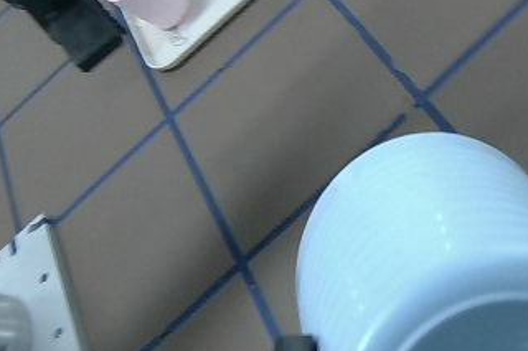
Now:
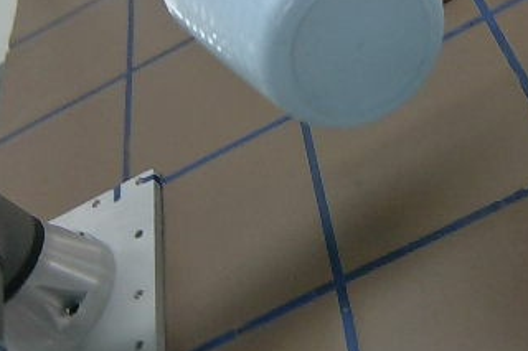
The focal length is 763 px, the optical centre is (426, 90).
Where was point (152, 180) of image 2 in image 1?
[44, 224]
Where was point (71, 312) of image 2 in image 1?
out of view
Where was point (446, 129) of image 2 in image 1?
[304, 96]
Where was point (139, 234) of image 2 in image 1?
[44, 278]
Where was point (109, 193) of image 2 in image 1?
[6, 248]
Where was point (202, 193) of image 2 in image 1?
[95, 222]
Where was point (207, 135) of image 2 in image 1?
[86, 167]
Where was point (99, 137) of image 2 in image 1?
out of view
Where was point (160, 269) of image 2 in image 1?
[74, 304]
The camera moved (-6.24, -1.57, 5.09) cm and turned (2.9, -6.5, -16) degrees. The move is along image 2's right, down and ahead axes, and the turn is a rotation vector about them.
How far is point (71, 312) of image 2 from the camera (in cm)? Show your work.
In image 1: out of view, so can't triangulate
Depth ≈ 75.9 cm
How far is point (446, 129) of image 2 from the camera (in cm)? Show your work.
In image 1: (304, 96)
Lens distortion: small
Without the rotation = (304, 96) rotated by (-2.9, 6.5, 16) degrees = (388, 112)
Parallax in x = 388 − 446 = -58 px
Pixels from centre = 388 − 426 = -38 px
Depth = (focal length × move right − pixels from centre × move ahead) ÷ parallax = (763 × (-6.24) − (-38) × 5.09) ÷ (-58) = (-4761.12 − (-193.42)) ÷ (-58) = -4567.7 ÷ (-58) = 78.8 cm
